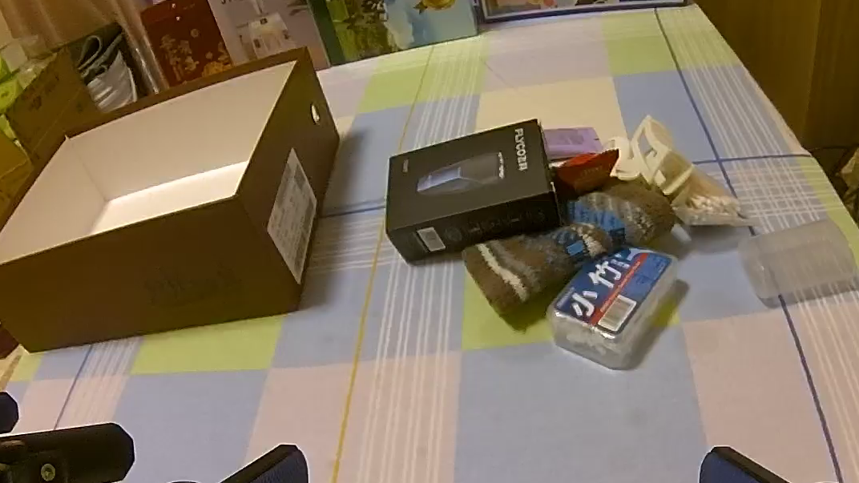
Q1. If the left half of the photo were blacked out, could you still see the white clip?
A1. Yes

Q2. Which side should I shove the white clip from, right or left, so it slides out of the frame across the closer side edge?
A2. Left

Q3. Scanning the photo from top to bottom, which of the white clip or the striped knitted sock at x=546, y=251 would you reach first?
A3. The white clip

